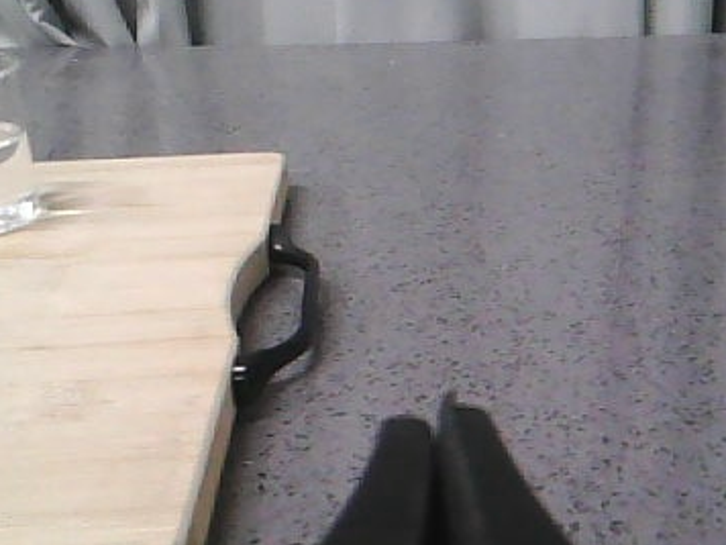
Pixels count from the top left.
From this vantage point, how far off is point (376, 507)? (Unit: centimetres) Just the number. 9.3
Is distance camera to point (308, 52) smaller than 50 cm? No.
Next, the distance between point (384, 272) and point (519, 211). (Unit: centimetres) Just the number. 8.2
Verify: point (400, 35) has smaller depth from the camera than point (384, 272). No.
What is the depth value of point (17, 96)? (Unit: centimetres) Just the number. 40.3
